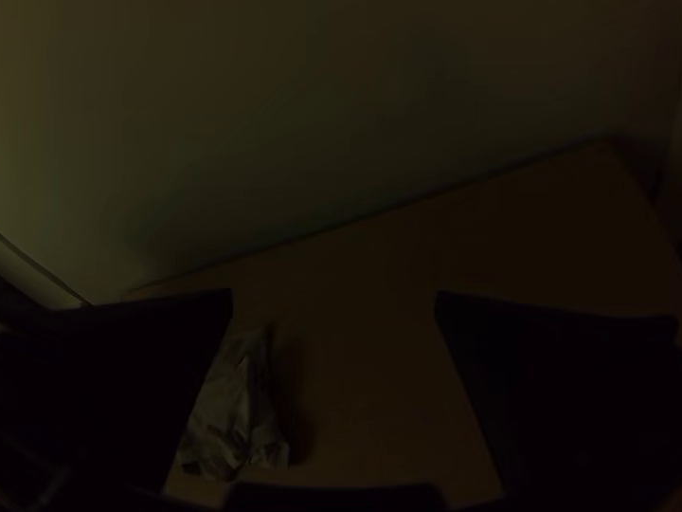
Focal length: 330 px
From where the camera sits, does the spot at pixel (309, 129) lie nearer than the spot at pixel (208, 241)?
yep
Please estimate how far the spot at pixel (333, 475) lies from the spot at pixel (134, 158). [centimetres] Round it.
Looks like 53 centimetres.
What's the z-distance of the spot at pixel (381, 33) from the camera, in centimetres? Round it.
The depth is 29 centimetres.
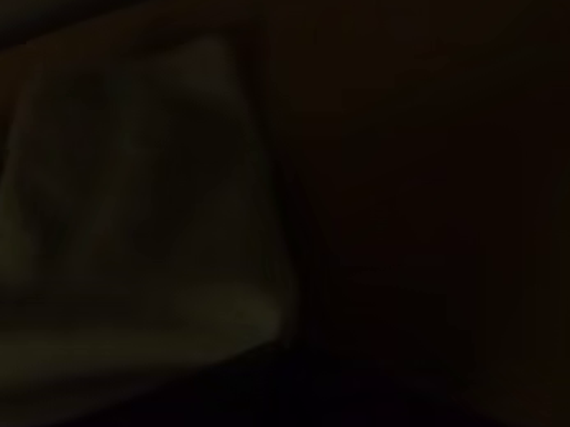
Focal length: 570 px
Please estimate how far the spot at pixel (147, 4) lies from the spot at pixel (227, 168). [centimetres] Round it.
Looks like 10 centimetres.
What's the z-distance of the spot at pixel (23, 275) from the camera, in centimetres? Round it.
The depth is 17 centimetres.
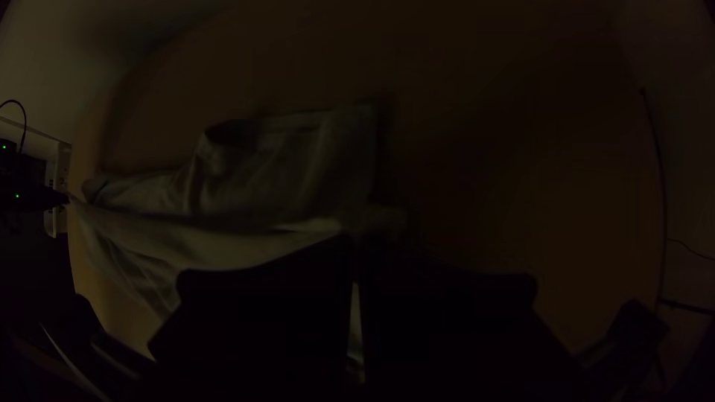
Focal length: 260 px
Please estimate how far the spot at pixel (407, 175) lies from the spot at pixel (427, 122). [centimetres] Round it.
Looks like 4 centimetres.
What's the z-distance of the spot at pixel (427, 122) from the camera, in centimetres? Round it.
The depth is 19 centimetres.
